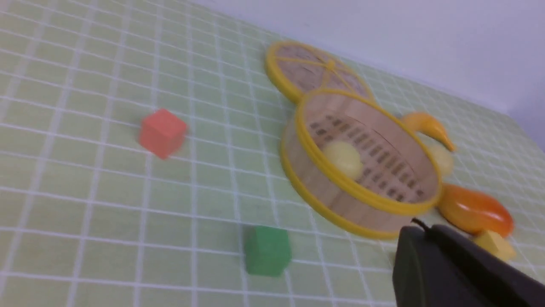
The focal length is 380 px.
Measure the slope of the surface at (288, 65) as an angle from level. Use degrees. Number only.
16
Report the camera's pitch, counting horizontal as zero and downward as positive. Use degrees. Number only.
38
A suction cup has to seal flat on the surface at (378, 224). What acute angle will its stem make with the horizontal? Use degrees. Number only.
0
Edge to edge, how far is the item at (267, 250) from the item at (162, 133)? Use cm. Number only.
13
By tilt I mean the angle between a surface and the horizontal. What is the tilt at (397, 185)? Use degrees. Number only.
2
